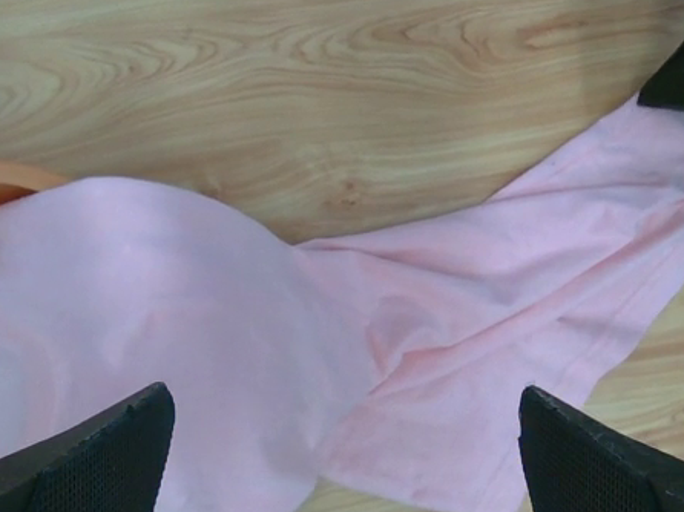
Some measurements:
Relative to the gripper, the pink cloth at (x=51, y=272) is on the left.
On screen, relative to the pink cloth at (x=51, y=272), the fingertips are lower.
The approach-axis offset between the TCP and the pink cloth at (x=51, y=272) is 0.082 m.
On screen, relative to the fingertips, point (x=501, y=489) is lower.
